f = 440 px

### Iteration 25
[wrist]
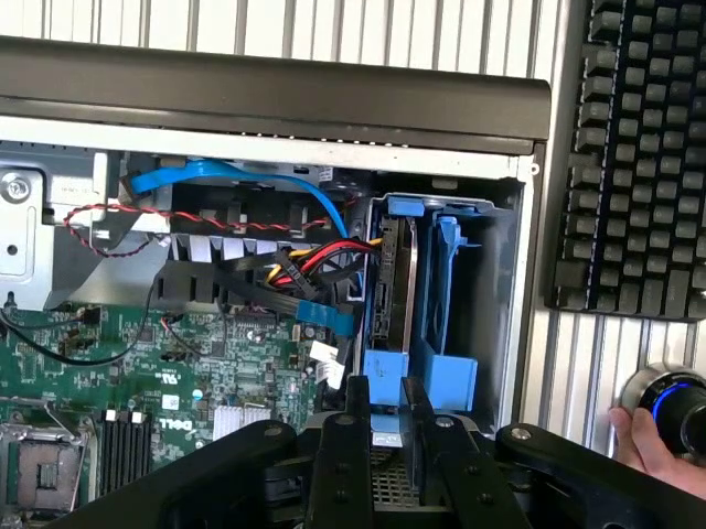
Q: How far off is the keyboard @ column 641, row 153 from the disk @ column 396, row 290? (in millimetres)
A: 254 mm
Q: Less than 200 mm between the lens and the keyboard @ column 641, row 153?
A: No
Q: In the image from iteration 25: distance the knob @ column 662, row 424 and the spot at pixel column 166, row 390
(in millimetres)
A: 402 mm

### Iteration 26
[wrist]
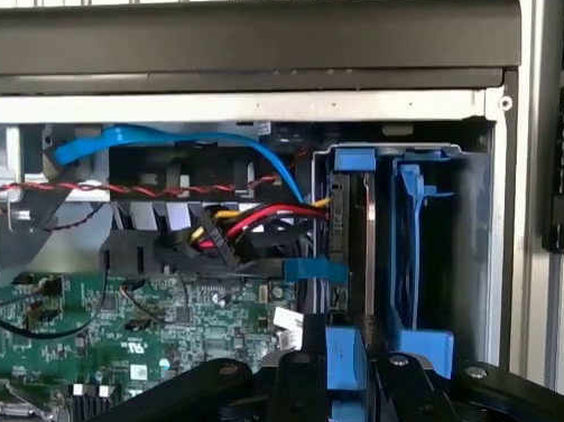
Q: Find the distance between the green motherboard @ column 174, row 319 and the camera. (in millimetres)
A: 342 mm
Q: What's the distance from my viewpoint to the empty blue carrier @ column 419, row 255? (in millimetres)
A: 219 mm
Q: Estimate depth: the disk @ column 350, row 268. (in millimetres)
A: 185 mm
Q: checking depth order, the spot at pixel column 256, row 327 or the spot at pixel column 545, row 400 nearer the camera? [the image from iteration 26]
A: The spot at pixel column 545, row 400
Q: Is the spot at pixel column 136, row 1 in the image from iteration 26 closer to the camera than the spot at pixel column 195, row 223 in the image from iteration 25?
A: No
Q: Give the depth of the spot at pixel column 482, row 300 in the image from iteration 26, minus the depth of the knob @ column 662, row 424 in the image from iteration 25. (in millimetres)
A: -166 mm
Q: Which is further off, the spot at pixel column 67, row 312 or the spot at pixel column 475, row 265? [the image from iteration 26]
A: The spot at pixel column 67, row 312
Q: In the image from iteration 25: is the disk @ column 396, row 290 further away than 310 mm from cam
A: No
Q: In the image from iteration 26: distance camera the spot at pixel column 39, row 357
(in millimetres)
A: 360 mm
